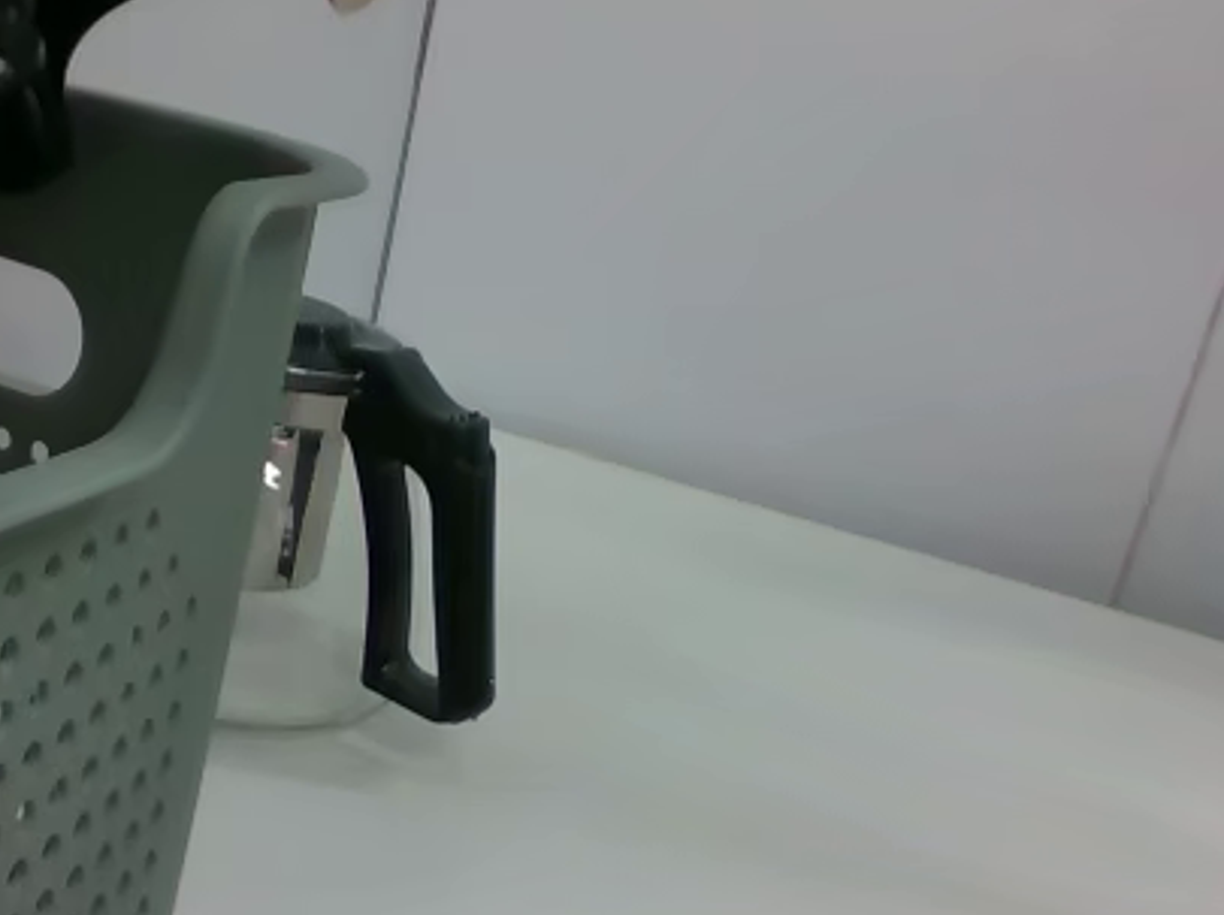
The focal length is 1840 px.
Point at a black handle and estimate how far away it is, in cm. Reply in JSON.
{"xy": [403, 421], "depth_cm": 52.7}
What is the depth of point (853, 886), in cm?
54.5
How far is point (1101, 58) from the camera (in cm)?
83.2
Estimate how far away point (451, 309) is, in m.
0.98
